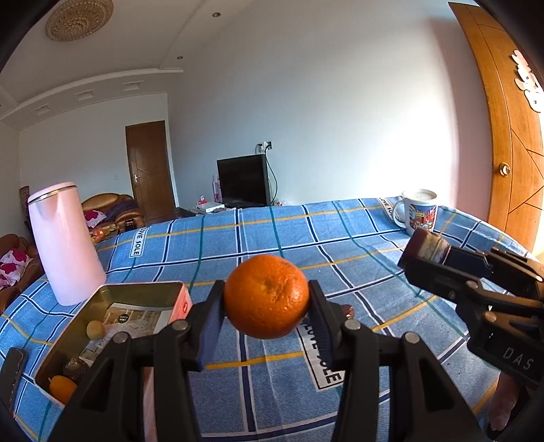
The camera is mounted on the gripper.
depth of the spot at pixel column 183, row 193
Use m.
3.831 m
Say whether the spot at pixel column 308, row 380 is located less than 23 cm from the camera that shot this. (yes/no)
yes
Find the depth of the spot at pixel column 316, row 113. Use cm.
127.4 cm
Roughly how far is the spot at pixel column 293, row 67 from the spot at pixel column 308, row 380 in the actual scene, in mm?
1795 mm
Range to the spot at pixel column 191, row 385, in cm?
14.7 cm
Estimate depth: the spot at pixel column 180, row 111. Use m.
2.986 m
